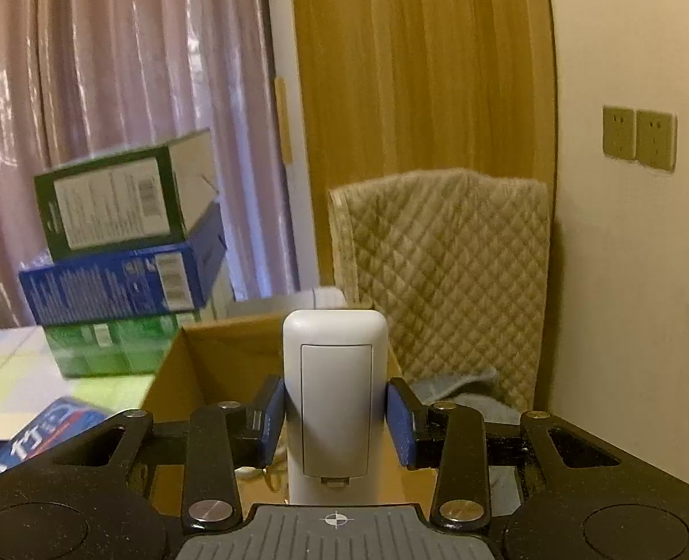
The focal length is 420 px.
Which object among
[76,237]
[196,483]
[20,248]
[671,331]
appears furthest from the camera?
[20,248]

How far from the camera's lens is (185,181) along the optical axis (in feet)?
1.683

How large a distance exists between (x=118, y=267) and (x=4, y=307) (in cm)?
155.4

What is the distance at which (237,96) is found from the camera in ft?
4.592

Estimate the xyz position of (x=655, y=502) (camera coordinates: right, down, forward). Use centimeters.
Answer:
(5.0, 3.5, 4.8)

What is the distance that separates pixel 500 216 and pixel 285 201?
0.931 m

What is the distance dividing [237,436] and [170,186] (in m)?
0.445

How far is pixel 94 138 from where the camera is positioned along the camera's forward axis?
4.228 ft

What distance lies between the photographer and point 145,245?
0.499 meters

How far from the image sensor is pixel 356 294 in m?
0.731

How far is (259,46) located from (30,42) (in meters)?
0.894

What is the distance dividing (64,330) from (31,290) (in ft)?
0.253

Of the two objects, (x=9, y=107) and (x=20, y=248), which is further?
(x=20, y=248)

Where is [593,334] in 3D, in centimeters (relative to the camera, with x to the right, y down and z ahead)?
(49.4, 10.7, 74.4)

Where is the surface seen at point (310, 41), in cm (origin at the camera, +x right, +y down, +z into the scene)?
(-5.4, -38.8, 62.1)

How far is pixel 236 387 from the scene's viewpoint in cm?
46.8

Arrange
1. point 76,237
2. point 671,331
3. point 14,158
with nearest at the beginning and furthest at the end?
point 76,237, point 671,331, point 14,158

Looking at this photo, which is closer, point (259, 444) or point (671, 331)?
point (259, 444)

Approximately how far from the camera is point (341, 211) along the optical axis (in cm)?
67.8

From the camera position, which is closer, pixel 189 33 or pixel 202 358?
pixel 202 358

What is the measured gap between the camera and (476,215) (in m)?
0.726

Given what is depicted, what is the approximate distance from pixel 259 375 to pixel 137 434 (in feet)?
1.314

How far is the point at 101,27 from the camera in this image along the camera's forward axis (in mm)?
1163
